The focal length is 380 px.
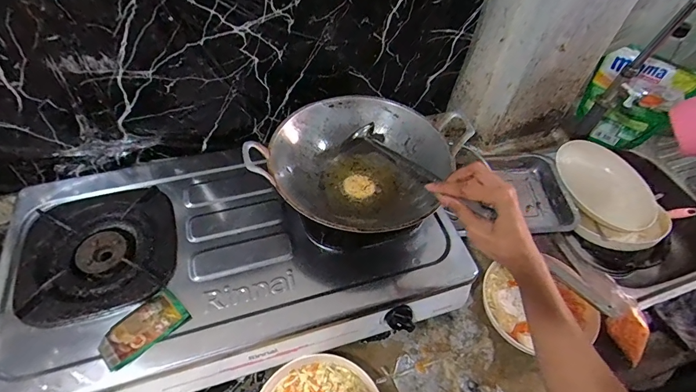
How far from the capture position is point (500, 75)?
0.804 meters

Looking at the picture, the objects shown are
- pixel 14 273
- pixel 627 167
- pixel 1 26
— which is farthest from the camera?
pixel 627 167

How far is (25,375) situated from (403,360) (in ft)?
1.692

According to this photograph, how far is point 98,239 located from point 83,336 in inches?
6.09

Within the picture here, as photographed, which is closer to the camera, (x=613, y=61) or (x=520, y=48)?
(x=520, y=48)

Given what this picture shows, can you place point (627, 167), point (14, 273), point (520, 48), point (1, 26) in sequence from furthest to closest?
point (627, 167) → point (520, 48) → point (14, 273) → point (1, 26)

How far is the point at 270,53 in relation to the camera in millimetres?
627

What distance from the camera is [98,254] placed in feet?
1.936

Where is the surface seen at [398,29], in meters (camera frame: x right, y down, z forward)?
(0.090, -0.296, 0.671)

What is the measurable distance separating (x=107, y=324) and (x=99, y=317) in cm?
1.7

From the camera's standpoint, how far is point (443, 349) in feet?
2.097

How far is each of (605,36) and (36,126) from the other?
1009 mm

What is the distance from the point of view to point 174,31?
21.81 inches

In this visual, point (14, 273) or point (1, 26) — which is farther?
point (14, 273)

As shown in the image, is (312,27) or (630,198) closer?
(312,27)

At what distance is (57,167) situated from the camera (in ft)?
2.164

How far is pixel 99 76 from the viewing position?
577 mm

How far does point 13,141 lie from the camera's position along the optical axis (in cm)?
60.4

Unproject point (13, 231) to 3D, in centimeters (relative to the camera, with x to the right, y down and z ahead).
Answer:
(-52.1, 5.5, 59.6)

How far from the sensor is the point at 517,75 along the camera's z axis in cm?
77.5

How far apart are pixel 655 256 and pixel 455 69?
0.565 meters

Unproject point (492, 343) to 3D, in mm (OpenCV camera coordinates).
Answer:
(243, 248, 646)

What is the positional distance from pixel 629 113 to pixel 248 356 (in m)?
0.926
